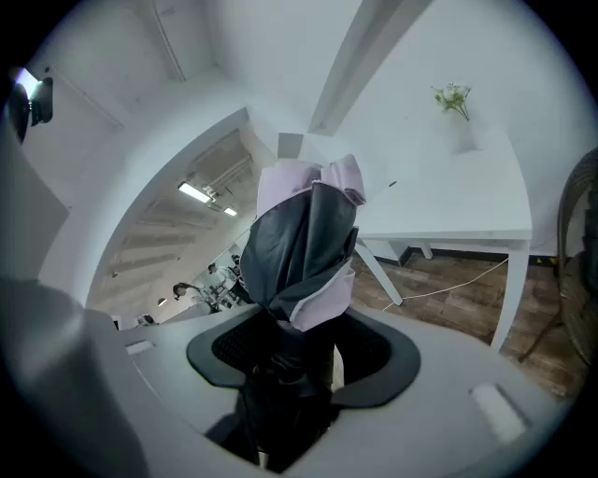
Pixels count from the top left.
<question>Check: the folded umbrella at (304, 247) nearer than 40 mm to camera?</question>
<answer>No</answer>
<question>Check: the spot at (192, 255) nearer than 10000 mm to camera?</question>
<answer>Yes</answer>
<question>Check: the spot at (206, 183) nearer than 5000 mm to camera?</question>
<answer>Yes</answer>
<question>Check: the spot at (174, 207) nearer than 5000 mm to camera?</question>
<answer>Yes</answer>
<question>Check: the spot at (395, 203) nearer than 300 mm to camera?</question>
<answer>No</answer>
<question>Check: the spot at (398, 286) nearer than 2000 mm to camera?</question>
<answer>Yes</answer>
